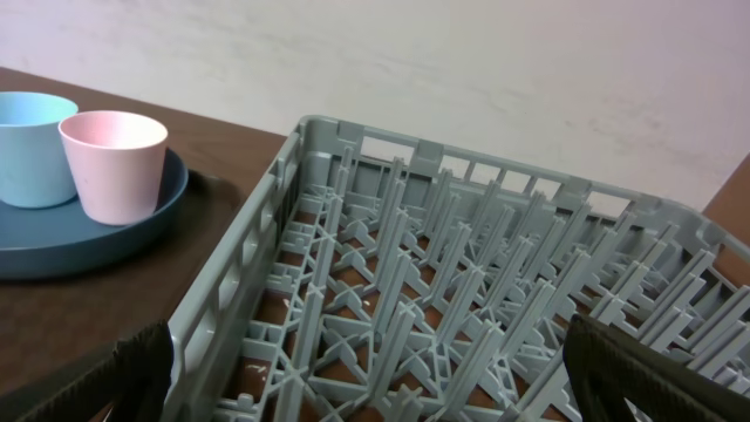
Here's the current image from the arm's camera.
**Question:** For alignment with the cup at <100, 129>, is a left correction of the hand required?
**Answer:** yes

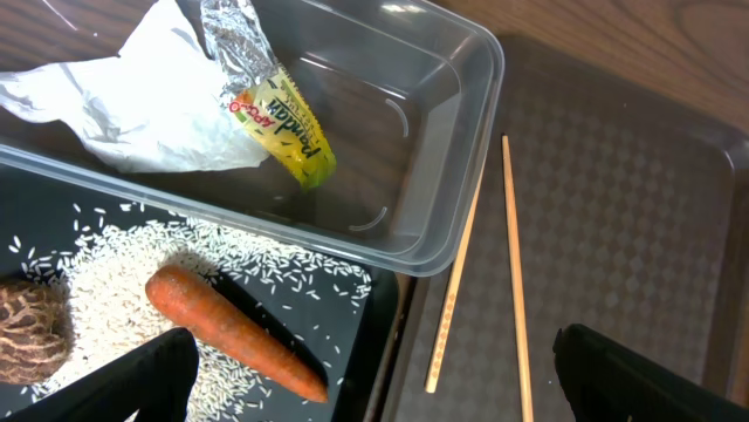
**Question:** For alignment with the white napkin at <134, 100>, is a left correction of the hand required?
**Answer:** yes

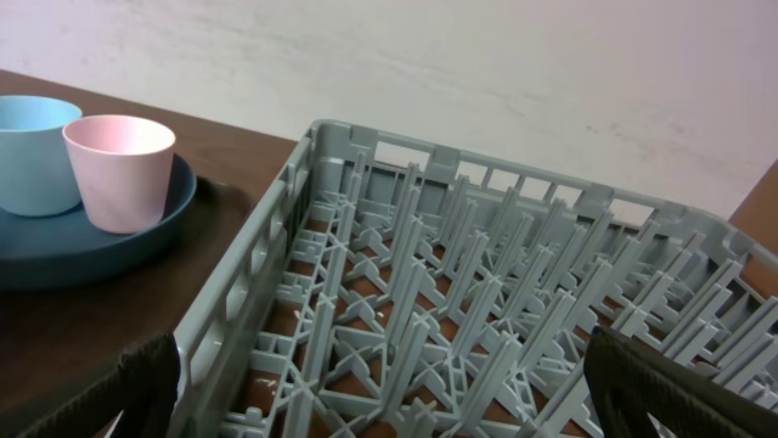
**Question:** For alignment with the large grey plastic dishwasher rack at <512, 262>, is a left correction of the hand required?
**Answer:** no

